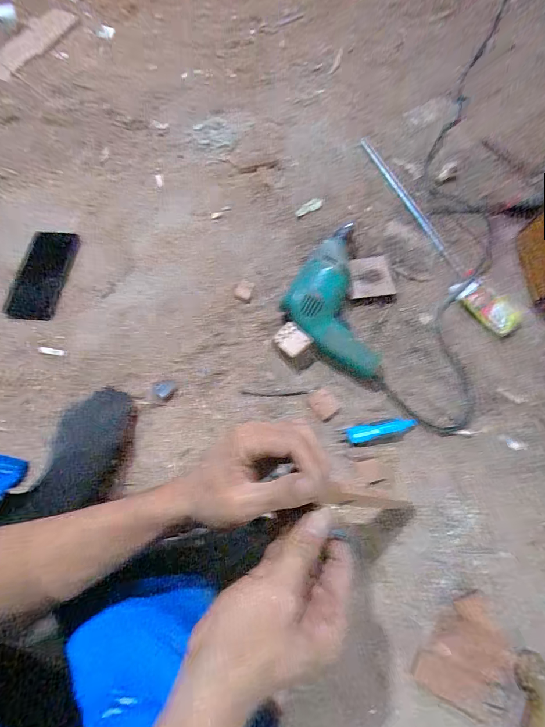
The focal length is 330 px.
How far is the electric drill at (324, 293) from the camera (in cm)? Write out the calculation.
Edge pixels: (339, 228), (369, 381)
True span ≈ 24.9 cm
Apparent span = √((369 - 339)² + (381 - 228)²) = 156 px
Distance from the camera = focal length × true span / apparent span = 330 × 24.9 / 156 = 52.7 cm
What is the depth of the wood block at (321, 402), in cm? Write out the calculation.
Edge pixels: (314, 390), (332, 417)
True span ≈ 4.9 cm
Apparent span = √((332 - 314)² + (417 - 390)²) = 32 px
Distance from the camera = focal length × true span / apparent span = 330 × 4.9 / 32 = 50.5 cm
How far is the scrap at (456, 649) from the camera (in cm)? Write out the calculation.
Edge pixels: (483, 596), (426, 690)
True span ≈ 12.6 cm
Apparent span = √((483 - 426)² + (690 - 596)²) = 110 px
Distance from the camera = focal length × true span / apparent span = 330 × 12.6 / 110 = 37.8 cm
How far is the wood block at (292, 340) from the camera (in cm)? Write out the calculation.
Edge pixels: (280, 327), (305, 351)
True span ≈ 5.2 cm
Apparent span = √((305 - 280)² + (351 - 327)²) = 35 px
Distance from the camera = focal length × true span / apparent span = 330 × 5.2 / 35 = 49.0 cm
